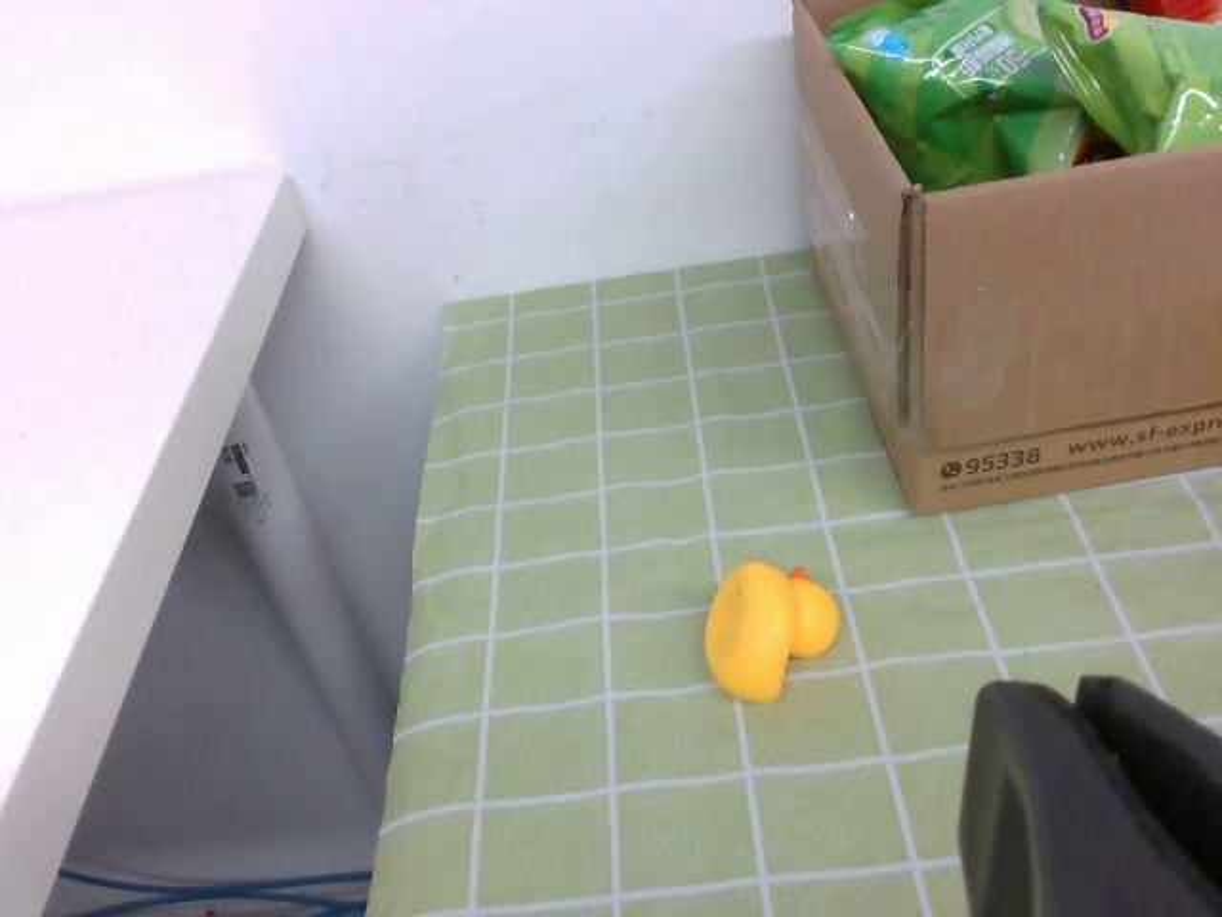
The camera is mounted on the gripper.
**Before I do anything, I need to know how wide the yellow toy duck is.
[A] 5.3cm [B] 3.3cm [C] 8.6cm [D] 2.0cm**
[A] 5.3cm

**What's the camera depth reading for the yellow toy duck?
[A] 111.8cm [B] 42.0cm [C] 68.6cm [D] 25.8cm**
[B] 42.0cm

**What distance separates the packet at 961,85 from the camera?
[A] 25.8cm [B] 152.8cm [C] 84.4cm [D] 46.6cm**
[D] 46.6cm

